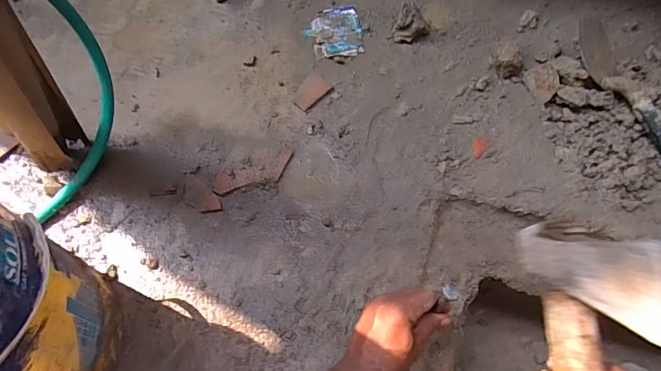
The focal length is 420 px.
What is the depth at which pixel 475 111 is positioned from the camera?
700 millimetres

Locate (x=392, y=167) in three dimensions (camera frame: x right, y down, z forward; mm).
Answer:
(96, -28, 663)

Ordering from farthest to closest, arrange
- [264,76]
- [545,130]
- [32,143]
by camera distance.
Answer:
[264,76]
[545,130]
[32,143]

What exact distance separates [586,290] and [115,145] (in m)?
0.681

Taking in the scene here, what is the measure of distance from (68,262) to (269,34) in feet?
1.715

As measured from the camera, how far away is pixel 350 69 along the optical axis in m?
0.755

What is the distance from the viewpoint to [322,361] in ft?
1.772

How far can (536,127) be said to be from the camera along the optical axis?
0.683 metres

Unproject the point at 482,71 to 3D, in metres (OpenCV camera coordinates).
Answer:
(0.263, -0.197, 0.735)

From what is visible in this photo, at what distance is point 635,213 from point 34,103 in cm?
81.6

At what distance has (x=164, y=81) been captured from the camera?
76.3 cm

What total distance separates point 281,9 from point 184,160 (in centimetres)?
37.0

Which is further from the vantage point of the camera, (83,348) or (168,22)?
(168,22)

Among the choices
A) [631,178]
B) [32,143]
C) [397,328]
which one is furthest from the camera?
[631,178]

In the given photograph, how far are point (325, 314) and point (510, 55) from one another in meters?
0.515

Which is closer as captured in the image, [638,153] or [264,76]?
[638,153]

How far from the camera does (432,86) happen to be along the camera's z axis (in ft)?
2.390

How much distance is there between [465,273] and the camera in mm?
618

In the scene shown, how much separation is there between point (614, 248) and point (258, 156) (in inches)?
20.85

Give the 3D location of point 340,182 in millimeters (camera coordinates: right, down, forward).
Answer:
(15, -4, 659)

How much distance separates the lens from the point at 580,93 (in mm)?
675

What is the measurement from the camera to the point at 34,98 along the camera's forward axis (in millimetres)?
522
